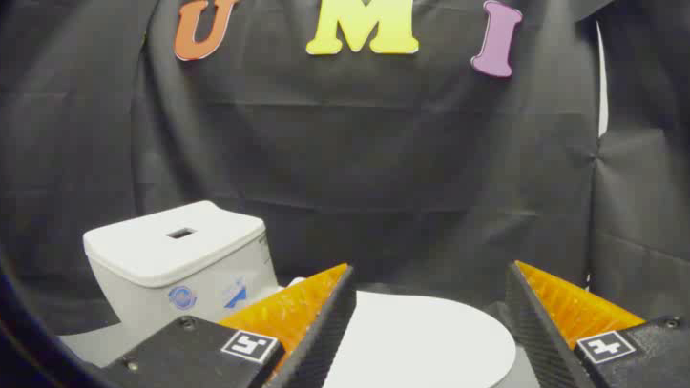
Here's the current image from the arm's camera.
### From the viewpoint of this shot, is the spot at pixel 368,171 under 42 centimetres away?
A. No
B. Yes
A

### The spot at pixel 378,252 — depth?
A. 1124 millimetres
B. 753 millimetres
A

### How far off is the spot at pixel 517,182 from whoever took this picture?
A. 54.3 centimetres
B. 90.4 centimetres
B

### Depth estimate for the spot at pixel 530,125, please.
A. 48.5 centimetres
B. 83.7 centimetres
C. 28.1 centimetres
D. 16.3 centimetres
B

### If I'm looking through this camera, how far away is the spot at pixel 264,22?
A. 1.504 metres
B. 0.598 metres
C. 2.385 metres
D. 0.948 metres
D

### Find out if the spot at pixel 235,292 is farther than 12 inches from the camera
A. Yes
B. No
A

